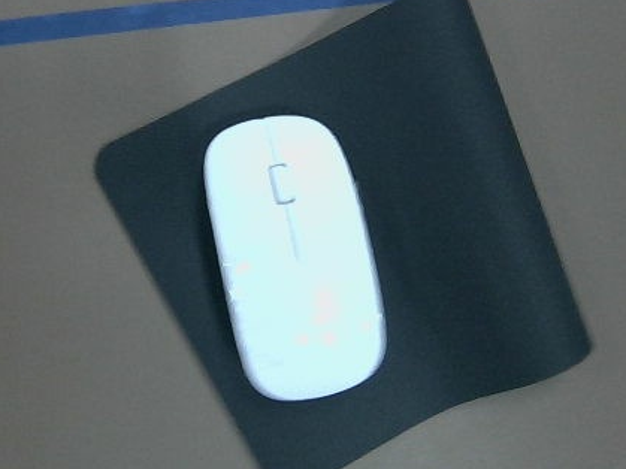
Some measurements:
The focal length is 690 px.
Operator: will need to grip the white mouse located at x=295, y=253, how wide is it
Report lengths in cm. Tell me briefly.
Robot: The span of the white mouse located at x=295, y=253 from edge to edge is 5.8 cm.
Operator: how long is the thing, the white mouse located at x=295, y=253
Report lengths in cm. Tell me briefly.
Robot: The longest side of the white mouse located at x=295, y=253 is approximately 11.0 cm.
